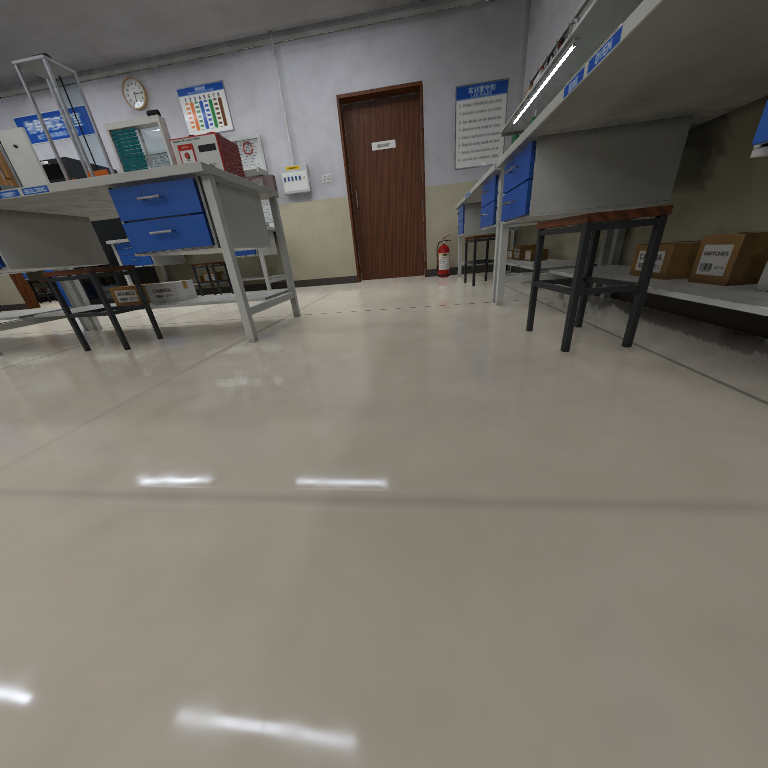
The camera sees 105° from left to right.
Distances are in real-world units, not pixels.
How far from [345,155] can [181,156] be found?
278.2cm

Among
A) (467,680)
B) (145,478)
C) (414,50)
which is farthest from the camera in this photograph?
(414,50)

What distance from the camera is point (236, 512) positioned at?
513 millimetres

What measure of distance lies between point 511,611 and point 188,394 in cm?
109.3

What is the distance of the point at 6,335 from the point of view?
2575mm

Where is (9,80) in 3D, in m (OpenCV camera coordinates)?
(-4.642, -3.762, 3.606)

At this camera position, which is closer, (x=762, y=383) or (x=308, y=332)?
(x=762, y=383)

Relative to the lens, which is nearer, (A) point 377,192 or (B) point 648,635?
(B) point 648,635

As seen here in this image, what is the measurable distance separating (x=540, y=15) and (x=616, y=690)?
465.6 centimetres

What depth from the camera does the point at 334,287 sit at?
392.2cm

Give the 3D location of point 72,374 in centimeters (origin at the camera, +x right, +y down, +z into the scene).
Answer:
(-143.9, -4.4, 134.4)

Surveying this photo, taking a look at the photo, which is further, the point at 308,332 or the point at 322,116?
the point at 322,116

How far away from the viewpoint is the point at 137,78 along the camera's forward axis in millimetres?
3531

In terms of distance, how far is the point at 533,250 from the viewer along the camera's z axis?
2495 millimetres

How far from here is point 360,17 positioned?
3111mm

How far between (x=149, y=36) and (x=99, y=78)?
41.21 inches

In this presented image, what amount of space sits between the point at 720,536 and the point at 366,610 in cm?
49.1

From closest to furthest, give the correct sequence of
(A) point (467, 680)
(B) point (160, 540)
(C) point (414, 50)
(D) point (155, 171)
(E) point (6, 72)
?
1. (A) point (467, 680)
2. (B) point (160, 540)
3. (D) point (155, 171)
4. (C) point (414, 50)
5. (E) point (6, 72)

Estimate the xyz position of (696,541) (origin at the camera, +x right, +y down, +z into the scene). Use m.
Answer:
(0.426, 0.215, 0.397)

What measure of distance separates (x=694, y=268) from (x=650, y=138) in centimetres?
58.1

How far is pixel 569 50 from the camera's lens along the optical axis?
1.77 meters

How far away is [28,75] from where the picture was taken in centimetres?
355.1

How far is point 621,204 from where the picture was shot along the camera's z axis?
4.114 feet
